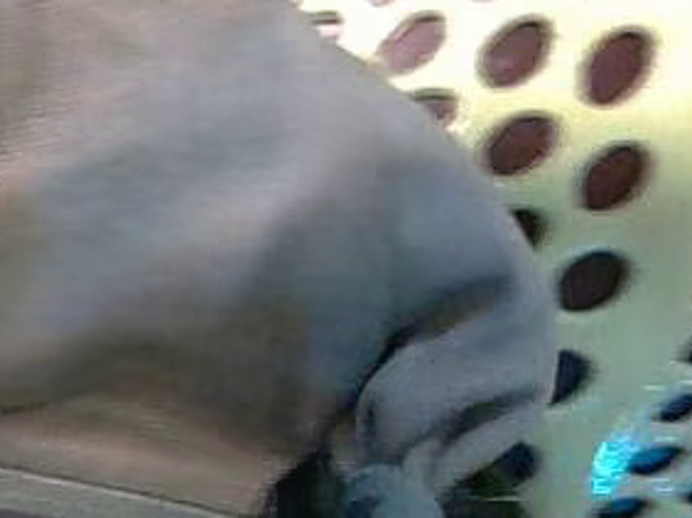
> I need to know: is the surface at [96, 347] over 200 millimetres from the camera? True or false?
false
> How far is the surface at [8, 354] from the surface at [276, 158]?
32 millimetres
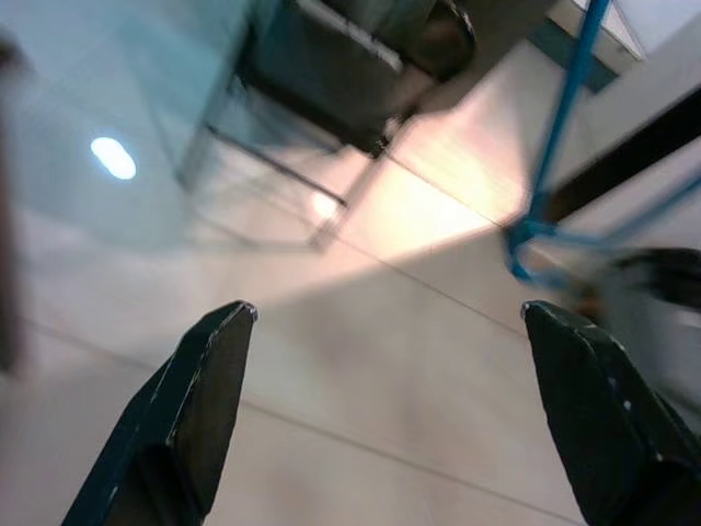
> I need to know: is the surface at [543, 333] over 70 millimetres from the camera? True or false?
true
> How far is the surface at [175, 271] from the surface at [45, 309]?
234 millimetres
